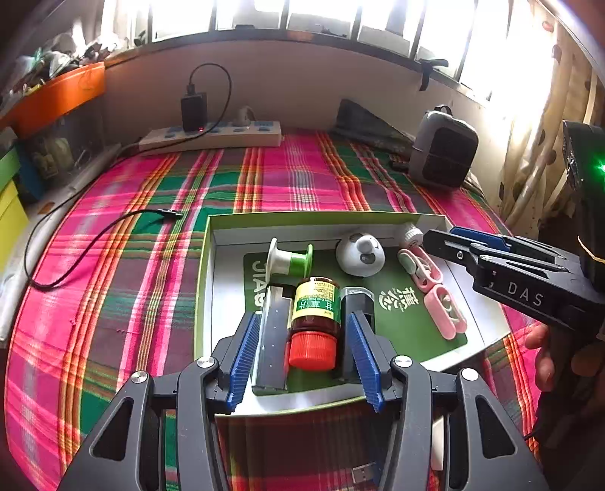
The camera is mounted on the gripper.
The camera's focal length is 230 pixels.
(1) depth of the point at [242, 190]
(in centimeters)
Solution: 26 cm
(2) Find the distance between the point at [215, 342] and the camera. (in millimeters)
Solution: 144 mm
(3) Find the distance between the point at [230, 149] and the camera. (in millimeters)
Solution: 339 mm
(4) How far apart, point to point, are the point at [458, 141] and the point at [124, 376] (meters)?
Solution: 0.49 m
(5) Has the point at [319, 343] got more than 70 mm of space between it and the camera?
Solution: Yes
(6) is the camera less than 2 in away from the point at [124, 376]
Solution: No
